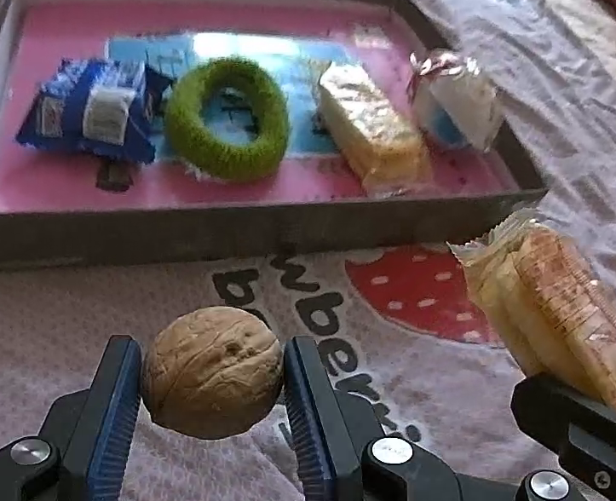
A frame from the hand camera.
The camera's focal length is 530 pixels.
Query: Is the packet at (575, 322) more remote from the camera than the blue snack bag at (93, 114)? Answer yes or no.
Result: no
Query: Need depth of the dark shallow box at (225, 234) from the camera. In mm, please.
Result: roughly 222 mm
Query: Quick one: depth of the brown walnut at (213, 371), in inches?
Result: roughly 4.3 in
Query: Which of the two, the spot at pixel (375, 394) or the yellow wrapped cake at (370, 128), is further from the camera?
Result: the yellow wrapped cake at (370, 128)
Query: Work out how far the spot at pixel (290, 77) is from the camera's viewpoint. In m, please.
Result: roughly 0.322 m
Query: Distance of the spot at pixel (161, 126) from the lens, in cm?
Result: roughly 26.0 cm
